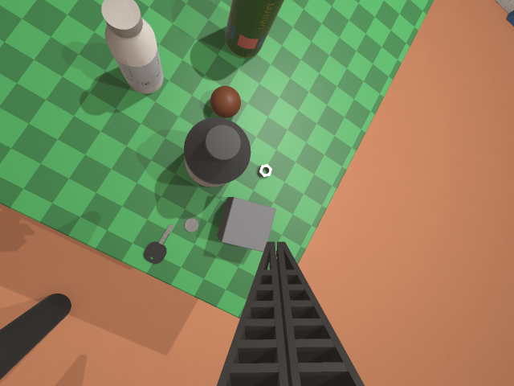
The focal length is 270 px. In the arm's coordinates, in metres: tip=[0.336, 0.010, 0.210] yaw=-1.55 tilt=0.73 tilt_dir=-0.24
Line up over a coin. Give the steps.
Coin: pixel (191, 224)
Spot straight below the gripper: (218, 214)
Gap right in the image ≈ -0.035 m
Gap up in the image ≈ -0.013 m
Image right, in the arm's axes = (cos(yaw), sin(yaw)) = (cos(-1.55), sin(-1.55)) = (0.021, -1.000)
Image up, in the arm's axes = (-sin(yaw), cos(yaw)) = (1.000, 0.021)
Move = gap right × image right + gap up × image up = -0.035 × (0.021, -1.000) + (-0.013) × (1.000, 0.021) = (-0.014, 0.035) m
New position = tip + move = (0.336, 0.010) + (-0.014, 0.035) = (0.322, 0.045) m
Length of the move = √((-0.014)² + 0.035²) = 0.038 m
Lined up to begin with (within 0.02 m)? 0.038 ≥ 0.02, so no
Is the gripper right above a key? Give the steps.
Key: pixel (157, 248)
Spot straight below the gripper: (218, 214)
Gap right in the image ≈ -0.077 m
Gap up in the image ≈ -0.042 m
Image right, in the arm's axes = (cos(yaw), sin(yaw)) = (cos(-1.55), sin(-1.55)) = (0.021, -1.000)
Image up, in the arm's axes = (-sin(yaw), cos(yaw)) = (1.000, 0.021)
Move = gap right × image right + gap up × image up = -0.077 × (0.021, -1.000) + (-0.042) × (1.000, 0.021) = (-0.044, 0.076) m
New position = tip + move = (0.336, 0.010) + (-0.044, 0.076) = (0.292, 0.086) m
Length of the move = √((-0.044)² + 0.076²) = 0.088 m
Lined up (within 0.02 m)? 0.088 ≥ 0.02, so no
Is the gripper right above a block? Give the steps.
Block: pixel (246, 223)
Spot straight below the gripper: (218, 214)
Gap right in the image ≈ 0.027 m
Gap up in the image ≈ -0.009 m
Image right, in the arm's axes = (cos(yaw), sin(yaw)) = (cos(-1.55), sin(-1.55)) = (0.021, -1.000)
Image up, in the arm's axes = (-sin(yaw), cos(yaw)) = (1.000, 0.021)
Move = gap right × image right + gap up × image up = 0.027 × (0.021, -1.000) + (-0.009) × (1.000, 0.021) = (-0.008, -0.027) m
New position = tip + move = (0.336, 0.010) + (-0.008, -0.027) = (0.328, -0.017) m
Length of the move = √((-0.008)² + (-0.027)²) = 0.028 m
Lined up (within 0.02 m)? 0.028 ≥ 0.02, so no
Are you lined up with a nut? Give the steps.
Nut: pixel (261, 170)
Spot straight below the gripper: (218, 214)
Gap right in the image ≈ 0.058 m
Gap up in the image ≈ 0.059 m
Image right, in the arm's axes = (cos(yaw), sin(yaw)) = (cos(-1.55), sin(-1.55)) = (0.021, -1.000)
Image up, in the arm's axes = (-sin(yaw), cos(yaw)) = (1.000, 0.021)
Move = gap right × image right + gap up × image up = 0.058 × (0.021, -1.000) + 0.059 × (1.000, 0.021) = (0.060, -0.057) m
New position = tip + move = (0.336, 0.010) + (0.060, -0.057) = (0.396, -0.047) m
Length of the move = √(0.060² + (-0.057)²) = 0.083 m
Lined up (within 0.02 m)? 0.083 ≥ 0.02, so no
